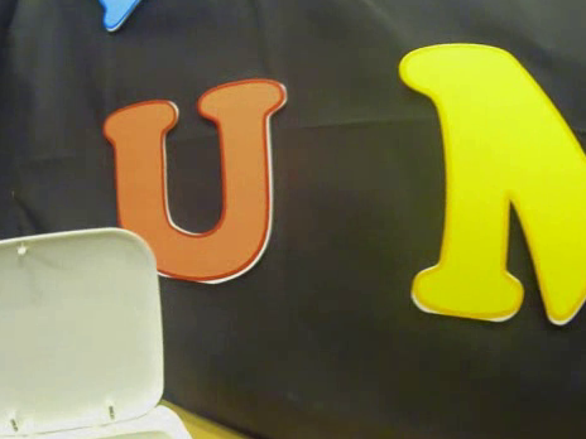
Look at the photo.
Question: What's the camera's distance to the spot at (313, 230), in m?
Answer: It's 0.445 m away.

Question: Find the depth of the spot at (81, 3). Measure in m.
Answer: The depth is 0.617 m.

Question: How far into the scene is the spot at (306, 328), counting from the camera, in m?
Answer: Looks like 0.461 m.

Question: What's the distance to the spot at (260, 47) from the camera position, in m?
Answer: The spot at (260, 47) sits about 0.453 m away.

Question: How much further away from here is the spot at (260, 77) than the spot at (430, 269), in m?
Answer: It's 0.067 m deeper.

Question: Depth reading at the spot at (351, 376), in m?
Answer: Roughly 0.440 m.

